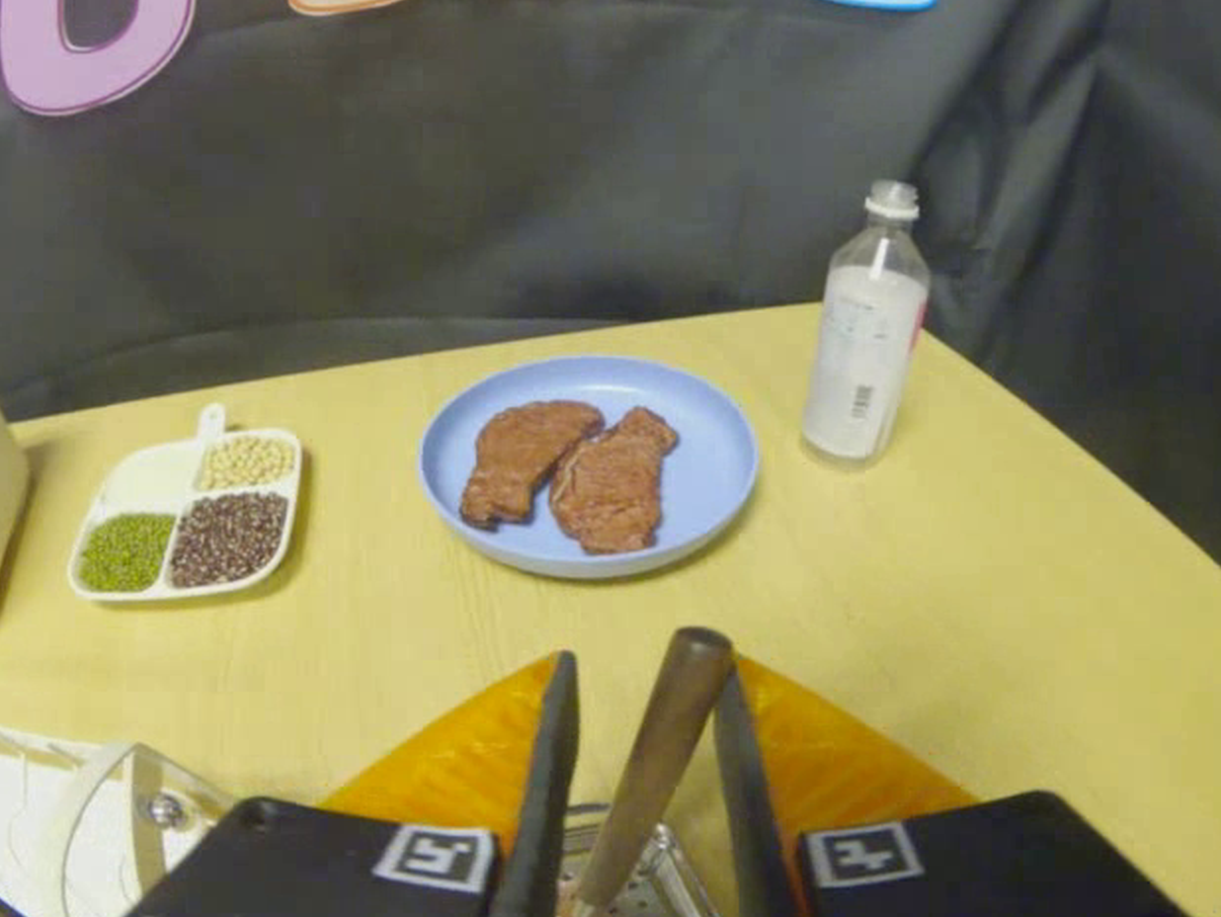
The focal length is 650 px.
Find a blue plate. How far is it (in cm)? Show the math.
Location: (710, 473)
Opposite edges: (419, 467), (757, 467)
Size in pixels = 757 - 419 = 338 px
Real size ≈ 21.6 cm
Distance = focal length × real size / size in pixels = 650 × 21.6 / 338 = 41.5 cm
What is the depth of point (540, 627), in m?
0.316
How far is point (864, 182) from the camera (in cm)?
71.6
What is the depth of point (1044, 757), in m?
0.233
